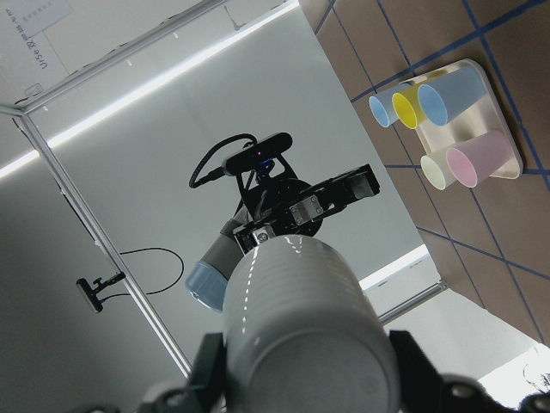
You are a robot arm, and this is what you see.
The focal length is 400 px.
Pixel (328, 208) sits 46.8 cm from the camera.
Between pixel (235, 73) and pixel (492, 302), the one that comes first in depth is pixel (492, 302).
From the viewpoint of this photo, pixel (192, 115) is 234.8 cm away.
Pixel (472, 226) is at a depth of 95.8 cm.
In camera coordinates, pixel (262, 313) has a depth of 12.7 cm.
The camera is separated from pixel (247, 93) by 234.4 cm.
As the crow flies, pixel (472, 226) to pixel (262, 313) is 95.6 cm.
